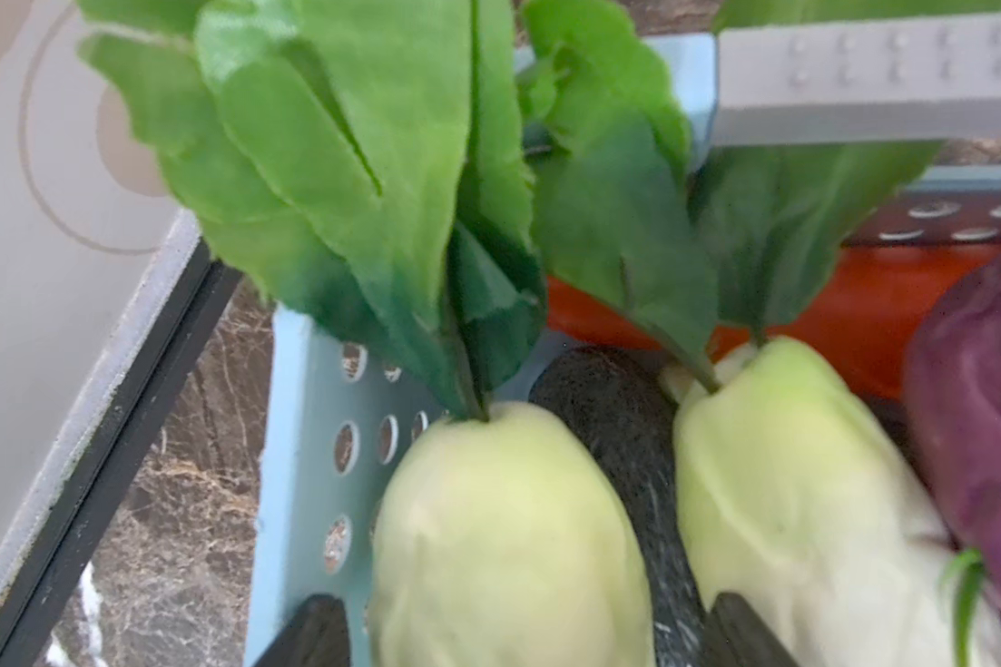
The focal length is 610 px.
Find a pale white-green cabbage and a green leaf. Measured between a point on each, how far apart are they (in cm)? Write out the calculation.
Pale white-green cabbage: at (514, 659), depth ≈ 8.2 cm
Green leaf: at (780, 201), depth ≈ 9.5 cm
Gap across the image ≈ 7.2 cm
Depth gap = 9.5 - 8.2 = 1.3 cm
Total distance = sqrt(gap across the image^2 + depth gap^2) = sqrt(7.2^2 + 1.3^2) = 7.3 cm
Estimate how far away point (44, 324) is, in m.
0.22
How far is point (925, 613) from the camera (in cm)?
8.3
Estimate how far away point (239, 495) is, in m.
0.18
